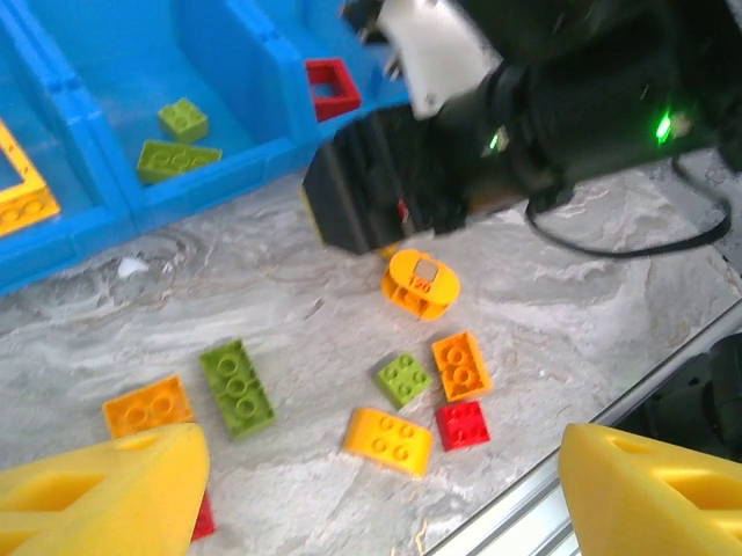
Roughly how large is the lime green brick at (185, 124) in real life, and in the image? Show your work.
Physical size ≈ 3.9 cm
Edge pixels: (167, 106), (199, 138)
Apparent size = √((199 − 167)² + (138 − 106)²) = 45 px
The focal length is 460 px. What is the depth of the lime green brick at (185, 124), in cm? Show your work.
Depth = focal length × physical size ÷ apparent size = 460 × 3.9 ÷ 45 = 39.9 cm
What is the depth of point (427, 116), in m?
0.212
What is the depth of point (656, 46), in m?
0.132
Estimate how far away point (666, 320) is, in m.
0.465
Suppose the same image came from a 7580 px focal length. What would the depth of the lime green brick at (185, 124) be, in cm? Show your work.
Depth = focal length × physical size ÷ apparent size = 7580 × 3.9 ÷ 45 = 656.9 cm
